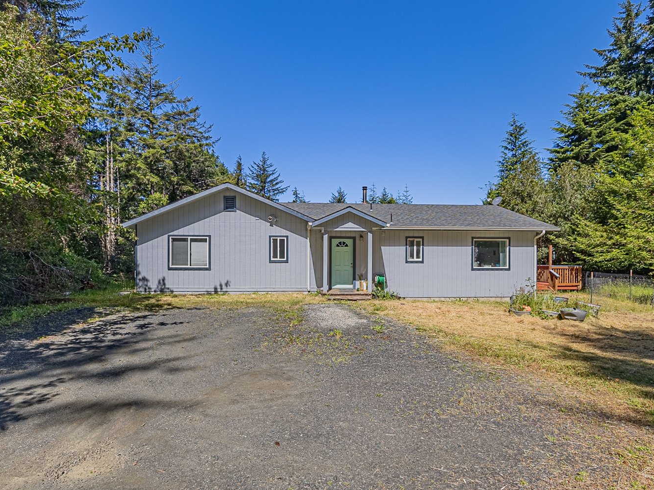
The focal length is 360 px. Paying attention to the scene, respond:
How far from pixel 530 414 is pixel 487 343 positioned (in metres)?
3.28

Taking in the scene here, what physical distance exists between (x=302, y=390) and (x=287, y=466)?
166 cm

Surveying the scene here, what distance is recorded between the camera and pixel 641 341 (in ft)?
23.5

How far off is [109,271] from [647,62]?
34172 mm

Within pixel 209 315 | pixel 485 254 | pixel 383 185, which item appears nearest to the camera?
pixel 209 315

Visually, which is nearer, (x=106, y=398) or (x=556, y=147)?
(x=106, y=398)

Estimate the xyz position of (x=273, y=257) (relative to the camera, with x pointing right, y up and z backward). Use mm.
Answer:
(-2035, -535, -14081)

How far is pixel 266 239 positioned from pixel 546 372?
10.7m

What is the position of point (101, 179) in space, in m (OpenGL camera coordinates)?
(-13.65, 3.91, -22.78)

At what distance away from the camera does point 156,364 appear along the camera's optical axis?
572cm

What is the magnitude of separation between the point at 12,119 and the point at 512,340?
32.7 ft

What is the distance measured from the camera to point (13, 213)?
32.0 ft

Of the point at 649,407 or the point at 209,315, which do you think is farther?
the point at 209,315

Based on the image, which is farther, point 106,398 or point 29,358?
point 29,358

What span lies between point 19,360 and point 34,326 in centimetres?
296

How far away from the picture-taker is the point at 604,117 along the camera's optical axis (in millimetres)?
23395

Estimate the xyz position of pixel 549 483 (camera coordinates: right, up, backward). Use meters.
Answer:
(1.69, -1.80, -2.54)

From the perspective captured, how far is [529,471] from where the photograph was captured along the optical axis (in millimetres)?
2700

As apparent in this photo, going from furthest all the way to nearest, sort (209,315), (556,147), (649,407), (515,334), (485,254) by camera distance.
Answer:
(556,147), (485,254), (209,315), (515,334), (649,407)

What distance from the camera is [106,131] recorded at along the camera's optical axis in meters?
23.2

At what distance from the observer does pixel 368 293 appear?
13.0 m

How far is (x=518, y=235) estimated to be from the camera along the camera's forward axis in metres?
13.4

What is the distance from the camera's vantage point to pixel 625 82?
23071 mm
